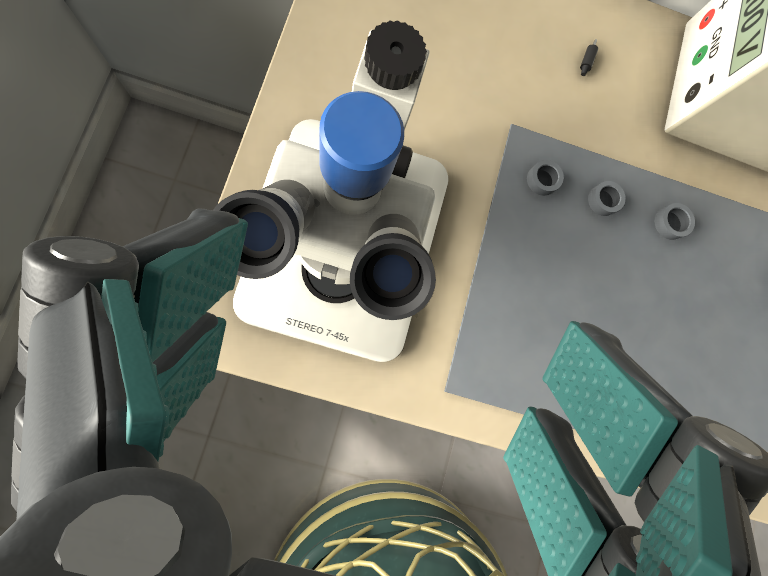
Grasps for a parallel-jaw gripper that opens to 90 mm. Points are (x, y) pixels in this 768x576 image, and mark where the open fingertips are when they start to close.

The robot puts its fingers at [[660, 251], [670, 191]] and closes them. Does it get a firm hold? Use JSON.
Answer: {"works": true}

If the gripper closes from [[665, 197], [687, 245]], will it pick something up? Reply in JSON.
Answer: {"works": true}

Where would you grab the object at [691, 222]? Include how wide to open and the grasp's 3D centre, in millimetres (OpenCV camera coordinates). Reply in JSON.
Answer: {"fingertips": [[659, 199], [683, 247]], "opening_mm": 61, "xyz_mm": [330, -75, 529]}

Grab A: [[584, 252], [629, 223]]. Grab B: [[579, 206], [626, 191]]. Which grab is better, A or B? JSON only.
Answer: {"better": "B", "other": "misses"}

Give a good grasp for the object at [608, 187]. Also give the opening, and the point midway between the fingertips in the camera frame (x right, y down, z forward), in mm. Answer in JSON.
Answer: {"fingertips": [[589, 178], [617, 221]], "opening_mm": 58, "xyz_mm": [249, -100, 522]}

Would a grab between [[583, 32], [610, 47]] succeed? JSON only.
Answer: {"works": false, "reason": "misses"}

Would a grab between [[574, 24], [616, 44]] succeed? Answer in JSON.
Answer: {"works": false, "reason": "misses"}

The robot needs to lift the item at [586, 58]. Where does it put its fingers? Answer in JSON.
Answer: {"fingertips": [[572, 57], [598, 68]]}

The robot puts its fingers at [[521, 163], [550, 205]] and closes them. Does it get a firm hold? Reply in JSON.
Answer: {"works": true}

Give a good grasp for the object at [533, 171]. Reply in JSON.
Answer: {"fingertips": [[526, 160], [559, 199]]}

